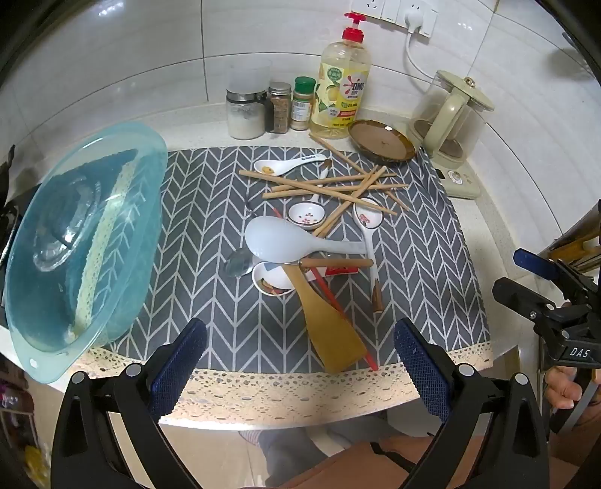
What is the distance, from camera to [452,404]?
5.3 cm

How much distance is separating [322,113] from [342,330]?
0.361m

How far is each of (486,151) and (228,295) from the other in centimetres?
56.3

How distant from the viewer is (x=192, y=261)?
10.47 inches

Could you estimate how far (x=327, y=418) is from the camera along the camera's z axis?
0.198 metres

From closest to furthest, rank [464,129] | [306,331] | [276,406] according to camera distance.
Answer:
[276,406] → [306,331] → [464,129]

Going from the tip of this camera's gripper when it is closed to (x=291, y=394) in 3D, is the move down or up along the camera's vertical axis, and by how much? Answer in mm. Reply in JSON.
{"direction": "down", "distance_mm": 108}

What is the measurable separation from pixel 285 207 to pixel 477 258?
34.0cm

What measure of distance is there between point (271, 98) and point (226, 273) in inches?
11.87

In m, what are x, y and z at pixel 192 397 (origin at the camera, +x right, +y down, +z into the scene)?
(-0.112, 0.148, 0.192)

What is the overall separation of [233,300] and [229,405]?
0.385ft

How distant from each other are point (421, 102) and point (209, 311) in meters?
0.596

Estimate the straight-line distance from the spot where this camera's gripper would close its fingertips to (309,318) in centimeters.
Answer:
11.8

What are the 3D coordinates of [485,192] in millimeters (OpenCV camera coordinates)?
(395, -134, 364)

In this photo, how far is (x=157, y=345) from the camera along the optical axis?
216 mm

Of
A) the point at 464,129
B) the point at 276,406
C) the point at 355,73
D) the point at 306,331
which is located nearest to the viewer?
the point at 276,406

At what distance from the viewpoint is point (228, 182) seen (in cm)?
32.7

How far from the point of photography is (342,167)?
37.0 cm

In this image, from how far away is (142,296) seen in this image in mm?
224

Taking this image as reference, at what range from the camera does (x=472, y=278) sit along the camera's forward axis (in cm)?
29.3

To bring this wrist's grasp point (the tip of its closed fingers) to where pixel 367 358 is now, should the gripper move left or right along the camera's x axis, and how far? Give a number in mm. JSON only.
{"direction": "right", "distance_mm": 75}

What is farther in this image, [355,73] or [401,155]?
[401,155]

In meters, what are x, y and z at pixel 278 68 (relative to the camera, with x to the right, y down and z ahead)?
(-0.040, -0.358, 0.336)

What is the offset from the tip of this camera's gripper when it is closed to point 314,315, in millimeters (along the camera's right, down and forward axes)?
(17, 29, 114)

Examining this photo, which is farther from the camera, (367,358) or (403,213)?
(403,213)

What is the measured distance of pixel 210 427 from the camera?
17.8cm

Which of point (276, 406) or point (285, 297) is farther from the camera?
point (285, 297)
